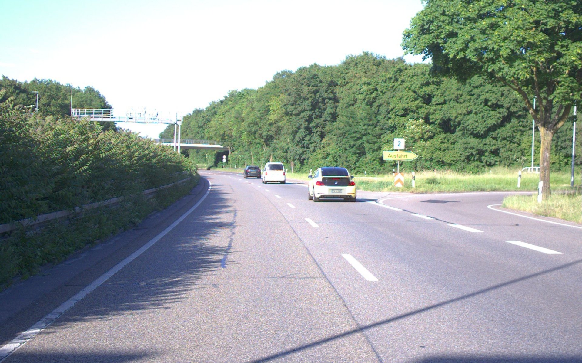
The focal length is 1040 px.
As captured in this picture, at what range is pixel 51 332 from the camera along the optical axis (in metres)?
9.63

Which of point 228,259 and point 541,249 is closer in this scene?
point 228,259

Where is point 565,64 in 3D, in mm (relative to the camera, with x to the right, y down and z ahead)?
(11004, -4492, 41392)

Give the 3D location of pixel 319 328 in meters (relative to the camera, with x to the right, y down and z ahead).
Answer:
(0.29, 1.44, 10.00)

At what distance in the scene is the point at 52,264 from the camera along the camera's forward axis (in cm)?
1454

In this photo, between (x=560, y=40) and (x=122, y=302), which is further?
(x=560, y=40)

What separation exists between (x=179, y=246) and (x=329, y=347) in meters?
11.3

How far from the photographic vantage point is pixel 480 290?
1312 cm

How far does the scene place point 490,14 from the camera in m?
42.1

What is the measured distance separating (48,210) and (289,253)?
5.56 metres

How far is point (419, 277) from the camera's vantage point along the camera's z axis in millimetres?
14567

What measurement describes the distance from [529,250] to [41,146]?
31.4 ft

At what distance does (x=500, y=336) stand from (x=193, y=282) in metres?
5.21

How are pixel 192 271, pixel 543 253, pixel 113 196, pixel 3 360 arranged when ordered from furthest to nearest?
pixel 113 196
pixel 543 253
pixel 192 271
pixel 3 360

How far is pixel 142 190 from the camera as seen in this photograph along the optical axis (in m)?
26.2

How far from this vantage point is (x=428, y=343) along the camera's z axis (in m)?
9.13

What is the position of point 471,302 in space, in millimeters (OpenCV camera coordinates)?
(2106, 1430, 11985)

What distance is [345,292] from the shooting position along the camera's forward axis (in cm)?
1279

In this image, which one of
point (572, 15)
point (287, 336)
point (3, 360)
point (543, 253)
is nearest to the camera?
point (3, 360)

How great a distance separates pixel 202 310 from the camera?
439 inches

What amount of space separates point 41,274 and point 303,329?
17.7ft

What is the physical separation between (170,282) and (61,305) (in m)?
2.49

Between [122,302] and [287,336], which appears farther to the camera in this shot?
[122,302]
